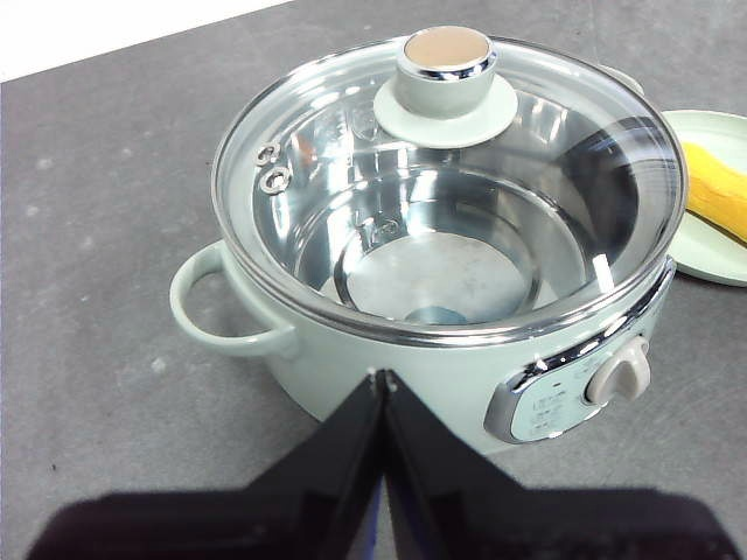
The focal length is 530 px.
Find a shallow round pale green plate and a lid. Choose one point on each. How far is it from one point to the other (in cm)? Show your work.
Shallow round pale green plate: pixel (709, 256), depth ≈ 40.1 cm
Lid: pixel (479, 207), depth ≈ 37.2 cm
Difference across the image ≈ 18.1 cm
Depth difference = 40.1 - 37.2 = 2.9 cm
Distance = √(difference across the image² + depth difference²) = √(18.1² + 2.9²) = 18.3 cm
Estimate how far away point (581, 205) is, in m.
0.311
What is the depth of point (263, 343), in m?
0.237
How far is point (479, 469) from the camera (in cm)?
8.4
